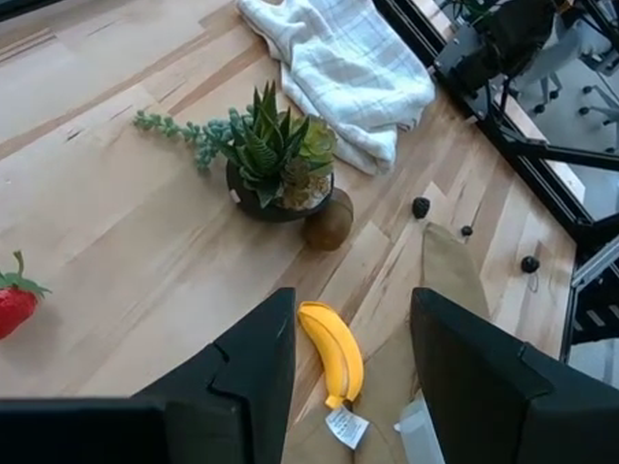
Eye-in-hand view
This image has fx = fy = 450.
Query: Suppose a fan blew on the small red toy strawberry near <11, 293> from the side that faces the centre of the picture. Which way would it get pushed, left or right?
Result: left
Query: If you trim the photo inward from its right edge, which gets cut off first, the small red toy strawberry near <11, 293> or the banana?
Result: the banana
